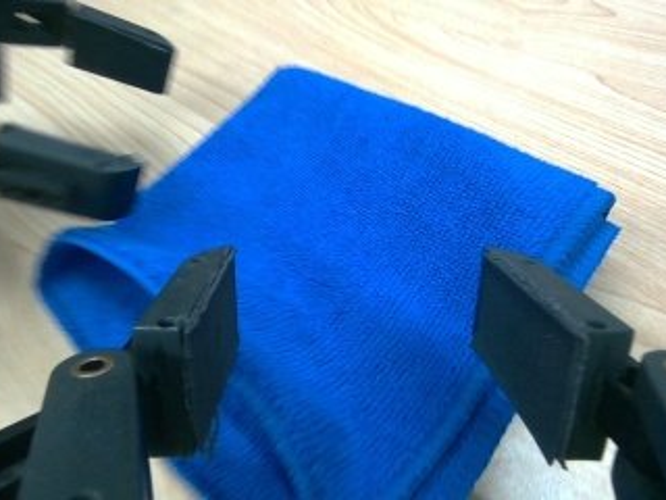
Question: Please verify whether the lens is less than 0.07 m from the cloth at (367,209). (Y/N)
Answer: N.

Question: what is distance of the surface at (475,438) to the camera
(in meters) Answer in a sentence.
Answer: The range from the camera to the surface at (475,438) is 0.116 m.

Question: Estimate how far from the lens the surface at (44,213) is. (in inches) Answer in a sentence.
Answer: The surface at (44,213) appears at a camera distance of 8.4 in.

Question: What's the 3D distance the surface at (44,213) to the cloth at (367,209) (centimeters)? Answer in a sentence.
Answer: The distance separating the surface at (44,213) and the cloth at (367,209) is roughly 16.2 cm.

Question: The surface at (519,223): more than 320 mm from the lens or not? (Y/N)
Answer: N.

